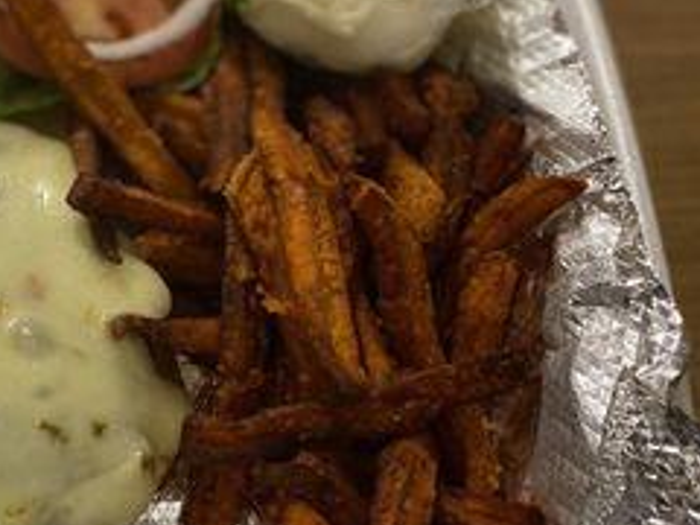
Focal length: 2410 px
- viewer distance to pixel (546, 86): 20 inches.
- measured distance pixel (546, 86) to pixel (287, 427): 4 inches.
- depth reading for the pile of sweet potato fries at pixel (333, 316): 18 inches.
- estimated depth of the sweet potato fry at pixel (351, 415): 18 inches.
